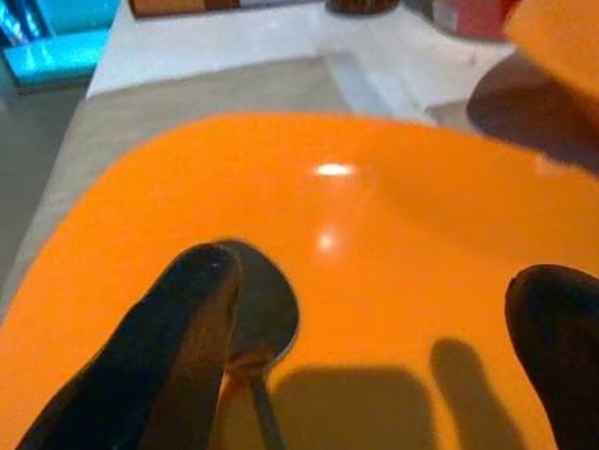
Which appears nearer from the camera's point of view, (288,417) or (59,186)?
(288,417)

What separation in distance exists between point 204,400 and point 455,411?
0.097 metres

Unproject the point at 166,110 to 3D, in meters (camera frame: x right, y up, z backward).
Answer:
(-0.084, 0.072, -0.346)

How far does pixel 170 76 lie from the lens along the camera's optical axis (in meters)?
0.394

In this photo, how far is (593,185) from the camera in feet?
0.627

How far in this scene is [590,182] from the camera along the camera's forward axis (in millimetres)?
192

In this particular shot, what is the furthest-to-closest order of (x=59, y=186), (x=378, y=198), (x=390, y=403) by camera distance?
1. (x=59, y=186)
2. (x=378, y=198)
3. (x=390, y=403)

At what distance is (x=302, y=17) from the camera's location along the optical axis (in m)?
0.439

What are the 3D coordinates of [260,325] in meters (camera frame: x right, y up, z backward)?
(-0.013, -0.034, -0.179)

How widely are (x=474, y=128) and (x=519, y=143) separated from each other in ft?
0.089

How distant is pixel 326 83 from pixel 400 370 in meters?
0.233

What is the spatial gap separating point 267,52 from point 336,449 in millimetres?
318

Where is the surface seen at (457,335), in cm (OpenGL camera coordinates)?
(5.2, -3.6, -17.1)

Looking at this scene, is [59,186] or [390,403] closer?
[390,403]

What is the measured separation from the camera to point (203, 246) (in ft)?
0.355

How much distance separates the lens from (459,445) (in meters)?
0.143

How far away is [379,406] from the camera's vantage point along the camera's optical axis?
157 millimetres

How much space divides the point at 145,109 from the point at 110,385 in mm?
312

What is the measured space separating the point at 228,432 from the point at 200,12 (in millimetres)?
391

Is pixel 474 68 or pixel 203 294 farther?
pixel 474 68

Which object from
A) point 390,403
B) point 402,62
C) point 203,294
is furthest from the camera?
point 402,62

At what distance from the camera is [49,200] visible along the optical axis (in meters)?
0.280

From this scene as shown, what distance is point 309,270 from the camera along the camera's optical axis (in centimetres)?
20.3
